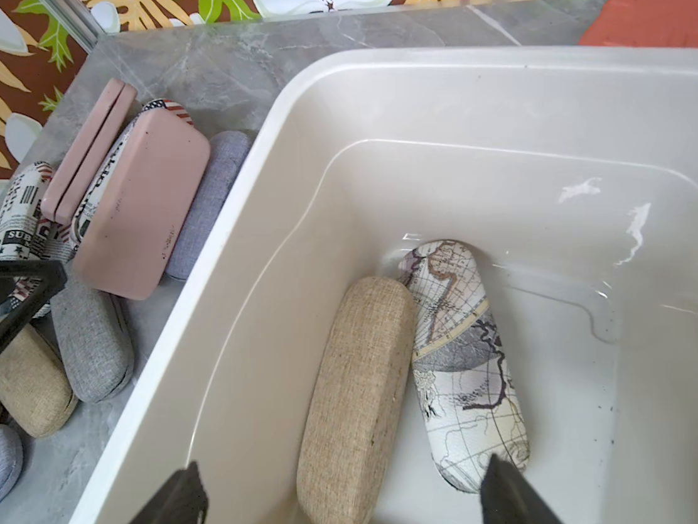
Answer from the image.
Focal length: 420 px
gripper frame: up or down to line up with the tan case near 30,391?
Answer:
Down
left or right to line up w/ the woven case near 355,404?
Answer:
Right
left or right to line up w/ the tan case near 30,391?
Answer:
Left
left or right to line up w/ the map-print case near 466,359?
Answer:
Right
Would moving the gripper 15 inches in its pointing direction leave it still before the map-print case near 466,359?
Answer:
No
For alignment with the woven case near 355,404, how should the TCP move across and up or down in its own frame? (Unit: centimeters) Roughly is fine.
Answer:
Right: 2 centimeters, down: 12 centimeters
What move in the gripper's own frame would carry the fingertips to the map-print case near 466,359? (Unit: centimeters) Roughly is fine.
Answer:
Right: 9 centimeters, down: 9 centimeters, forward: 16 centimeters
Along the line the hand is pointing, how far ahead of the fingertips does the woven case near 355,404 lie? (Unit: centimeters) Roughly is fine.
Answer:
14 centimeters
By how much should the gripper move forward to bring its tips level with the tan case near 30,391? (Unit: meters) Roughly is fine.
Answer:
0.24 meters
